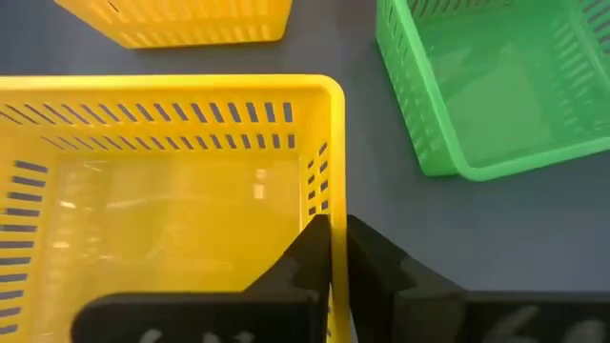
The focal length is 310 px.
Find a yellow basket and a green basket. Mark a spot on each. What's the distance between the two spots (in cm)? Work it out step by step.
Yellow basket: at (140, 23), depth ≈ 15.0 cm
Green basket: at (498, 62), depth ≈ 18.1 cm
Gap across the image ≈ 19.5 cm
Depth gap = 18.1 - 15.0 = 3.1 cm
Distance = √(gap across the image² + depth gap²) = √(19.5² + 3.1²) = 19.7 cm
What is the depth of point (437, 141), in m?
0.12
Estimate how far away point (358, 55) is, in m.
0.18
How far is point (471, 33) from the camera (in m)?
0.18
